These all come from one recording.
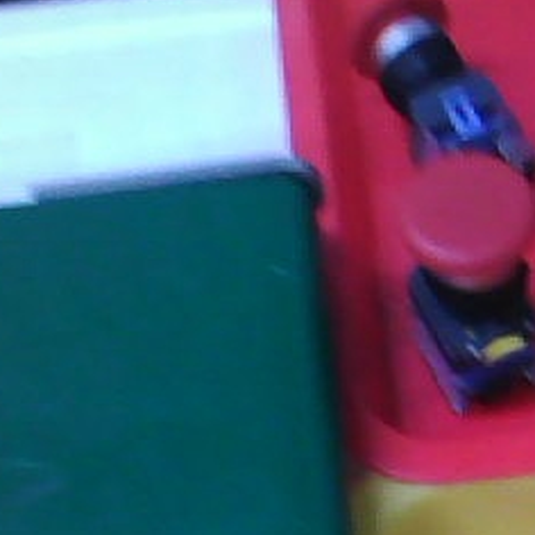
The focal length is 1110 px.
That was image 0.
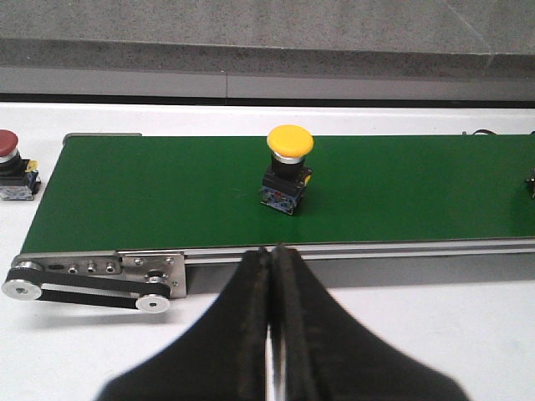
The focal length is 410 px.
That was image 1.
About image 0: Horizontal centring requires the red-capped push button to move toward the left.
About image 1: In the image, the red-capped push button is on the left.
